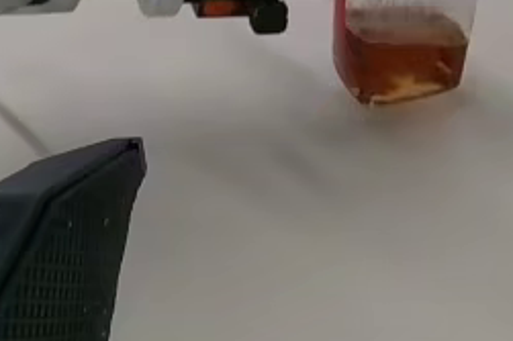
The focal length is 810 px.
Input: In the real world, how wide is the drink at column 397, row 52?
Output: Approximately 6.3 cm.
Input: What's the depth of the drink at column 397, row 52 in this frame?
Output: It's roughly 36.6 cm from the lens.
